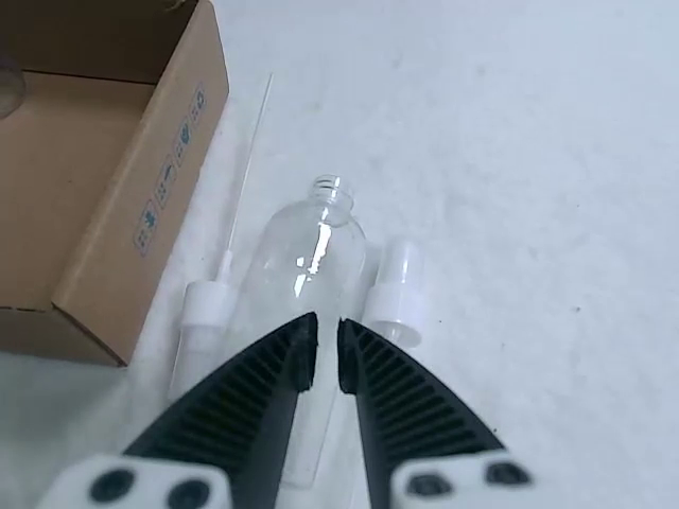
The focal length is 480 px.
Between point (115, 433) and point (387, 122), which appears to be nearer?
point (115, 433)

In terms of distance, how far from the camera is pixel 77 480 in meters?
0.07

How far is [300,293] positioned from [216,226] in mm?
56

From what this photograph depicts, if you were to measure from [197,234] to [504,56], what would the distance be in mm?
220

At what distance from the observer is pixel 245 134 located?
26.2 centimetres

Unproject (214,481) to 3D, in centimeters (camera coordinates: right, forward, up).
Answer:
(-2.0, 7.1, -3.4)

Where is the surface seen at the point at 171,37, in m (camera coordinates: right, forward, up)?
(-0.089, 0.239, 0.108)

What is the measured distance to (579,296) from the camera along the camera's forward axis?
214 millimetres

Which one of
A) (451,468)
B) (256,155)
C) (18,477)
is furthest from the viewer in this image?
(256,155)

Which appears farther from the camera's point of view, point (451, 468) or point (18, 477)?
point (18, 477)

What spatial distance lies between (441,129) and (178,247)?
0.505 feet

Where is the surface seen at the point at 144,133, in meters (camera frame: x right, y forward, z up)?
(-0.077, 0.180, 0.046)

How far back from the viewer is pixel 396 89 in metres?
0.28

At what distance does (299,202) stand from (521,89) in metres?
0.16

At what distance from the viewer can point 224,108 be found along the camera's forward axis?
0.27 meters

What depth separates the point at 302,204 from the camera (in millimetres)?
232

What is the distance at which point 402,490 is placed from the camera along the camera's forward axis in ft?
0.23

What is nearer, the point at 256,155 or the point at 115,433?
the point at 115,433

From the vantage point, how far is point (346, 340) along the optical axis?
0.13m

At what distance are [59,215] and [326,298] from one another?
0.437 ft

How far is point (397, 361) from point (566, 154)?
0.645 ft

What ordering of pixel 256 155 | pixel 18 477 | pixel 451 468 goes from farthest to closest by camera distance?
pixel 256 155, pixel 18 477, pixel 451 468

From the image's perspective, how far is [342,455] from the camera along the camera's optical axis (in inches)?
6.96
